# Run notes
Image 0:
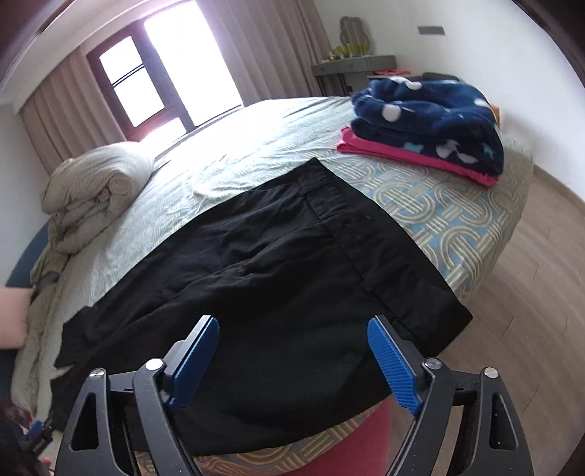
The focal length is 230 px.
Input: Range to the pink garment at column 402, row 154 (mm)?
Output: 307 millimeters.
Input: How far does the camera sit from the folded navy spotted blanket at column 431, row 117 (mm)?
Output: 226 millimeters.
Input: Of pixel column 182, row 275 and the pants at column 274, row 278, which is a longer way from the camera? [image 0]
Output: Pixel column 182, row 275.
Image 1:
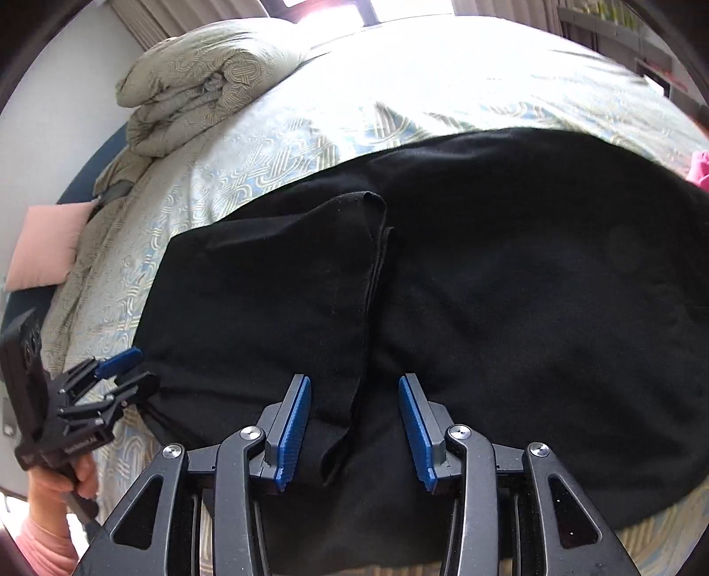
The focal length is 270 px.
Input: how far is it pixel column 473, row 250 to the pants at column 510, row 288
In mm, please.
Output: 26 millimeters.
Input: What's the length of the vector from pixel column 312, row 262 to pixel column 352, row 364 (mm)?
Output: 63 millimeters.
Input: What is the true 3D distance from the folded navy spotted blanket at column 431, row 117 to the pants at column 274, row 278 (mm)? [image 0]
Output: 302 millimeters.
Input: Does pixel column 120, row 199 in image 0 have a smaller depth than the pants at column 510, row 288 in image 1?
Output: No.
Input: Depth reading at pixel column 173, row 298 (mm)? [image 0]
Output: 250 millimeters.
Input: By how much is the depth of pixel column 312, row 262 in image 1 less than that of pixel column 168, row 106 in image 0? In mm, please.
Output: 1568 millimeters.
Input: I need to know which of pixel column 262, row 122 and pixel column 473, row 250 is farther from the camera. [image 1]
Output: Pixel column 262, row 122.
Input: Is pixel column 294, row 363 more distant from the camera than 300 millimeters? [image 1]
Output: No.
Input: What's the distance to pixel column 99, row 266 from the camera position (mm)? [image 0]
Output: 517 millimeters.
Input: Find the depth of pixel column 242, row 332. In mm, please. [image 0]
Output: 200 millimeters.
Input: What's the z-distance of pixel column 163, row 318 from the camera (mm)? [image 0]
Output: 230 millimeters.
